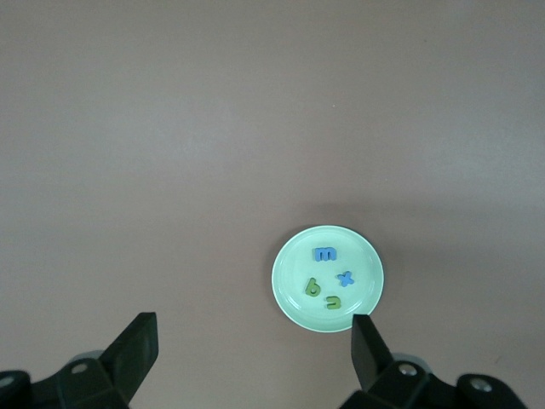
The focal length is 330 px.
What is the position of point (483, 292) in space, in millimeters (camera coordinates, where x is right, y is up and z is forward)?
(386, -157, 608)

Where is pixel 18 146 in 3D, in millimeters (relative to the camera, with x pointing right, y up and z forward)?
(-481, 115, 612)

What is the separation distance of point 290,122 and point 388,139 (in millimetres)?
176

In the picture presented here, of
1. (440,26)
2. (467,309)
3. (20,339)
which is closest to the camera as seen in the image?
(440,26)

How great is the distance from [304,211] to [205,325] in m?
0.294

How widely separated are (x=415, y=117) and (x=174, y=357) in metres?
0.641

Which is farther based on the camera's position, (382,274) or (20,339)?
(20,339)

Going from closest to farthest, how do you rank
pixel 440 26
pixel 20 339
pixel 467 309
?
pixel 440 26 → pixel 467 309 → pixel 20 339

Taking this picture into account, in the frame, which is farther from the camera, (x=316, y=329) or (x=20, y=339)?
(x=20, y=339)

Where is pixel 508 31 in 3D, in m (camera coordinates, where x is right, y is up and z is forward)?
(0.393, 0.298, 0.551)

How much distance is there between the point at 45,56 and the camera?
1.937 feet

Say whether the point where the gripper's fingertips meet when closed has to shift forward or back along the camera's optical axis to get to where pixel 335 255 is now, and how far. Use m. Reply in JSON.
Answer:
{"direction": "forward", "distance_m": 0.440}

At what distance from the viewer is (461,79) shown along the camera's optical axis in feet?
1.850

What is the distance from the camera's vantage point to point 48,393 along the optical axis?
10.0 centimetres

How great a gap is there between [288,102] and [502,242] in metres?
0.464

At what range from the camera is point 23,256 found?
63.9cm

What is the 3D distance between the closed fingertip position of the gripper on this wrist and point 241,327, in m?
0.505

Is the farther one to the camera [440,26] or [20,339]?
[20,339]

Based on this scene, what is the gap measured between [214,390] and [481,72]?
77.1 cm

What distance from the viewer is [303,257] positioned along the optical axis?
0.611 meters

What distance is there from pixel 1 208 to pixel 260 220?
0.499 meters

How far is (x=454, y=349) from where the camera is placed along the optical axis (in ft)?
2.043

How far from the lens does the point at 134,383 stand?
0.423 feet

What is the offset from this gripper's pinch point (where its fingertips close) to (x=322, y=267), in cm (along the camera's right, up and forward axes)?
(9.7, -4.7, 44.7)

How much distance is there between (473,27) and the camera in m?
0.553

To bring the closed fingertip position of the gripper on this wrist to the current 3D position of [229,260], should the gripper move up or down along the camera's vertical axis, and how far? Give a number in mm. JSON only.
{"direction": "down", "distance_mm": 36}

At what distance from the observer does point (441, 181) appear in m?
0.587
